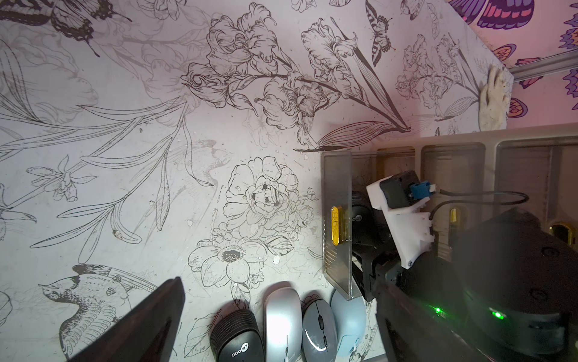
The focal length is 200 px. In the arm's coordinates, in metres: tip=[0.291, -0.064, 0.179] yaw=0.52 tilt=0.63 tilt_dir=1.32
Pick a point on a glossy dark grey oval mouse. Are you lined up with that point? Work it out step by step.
Glossy dark grey oval mouse: pixel (320, 329)
Spot straight below the gripper: (215, 217)
Error right in the image ≈ 0.144 m
Error up in the image ≈ -0.165 m
Image right, in the arm's axes = (cos(yaw), sin(yaw)) = (cos(0.52), sin(0.52)) = (0.868, 0.497)
Image up, in the arm's axes = (-sin(yaw), cos(yaw)) = (-0.497, 0.868)
Move = error right × image right + error up × image up = 0.144 × (0.868, 0.497) + (-0.165) × (-0.497, 0.868) = (0.207, -0.072) m
Target = tip + move = (0.291, -0.064) + (0.207, -0.072) = (0.498, -0.136) m
Distance to move = √(0.207² + (-0.072)²) = 0.219 m
Lined up (within 0.02 m)? 0.219 ≥ 0.02, so no
